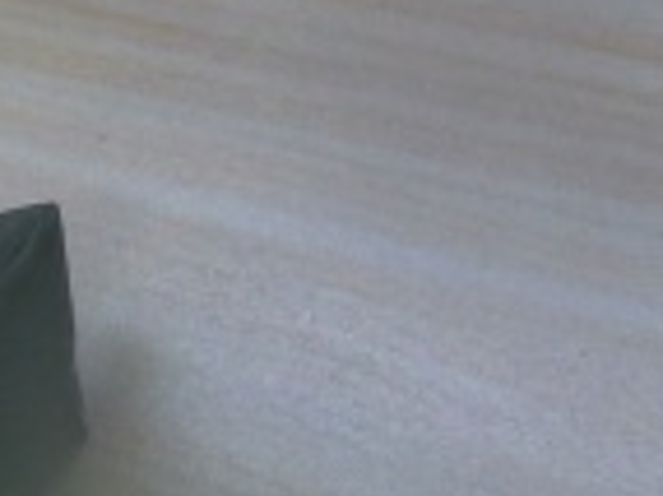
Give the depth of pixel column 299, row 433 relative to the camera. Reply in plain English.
It's roughly 103 mm from the lens.
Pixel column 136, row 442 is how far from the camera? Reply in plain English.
104 mm, roughly.
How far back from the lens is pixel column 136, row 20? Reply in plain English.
Roughly 126 mm from the viewpoint.
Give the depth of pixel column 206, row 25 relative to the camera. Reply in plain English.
It's roughly 125 mm from the lens.
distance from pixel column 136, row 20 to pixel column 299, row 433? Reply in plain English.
56 mm
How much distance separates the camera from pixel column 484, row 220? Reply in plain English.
Pixel column 484, row 220 sits about 111 mm away.
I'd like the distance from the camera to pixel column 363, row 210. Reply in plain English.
Maybe 113 mm.
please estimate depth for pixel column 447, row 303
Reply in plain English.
I'd say 107 mm.
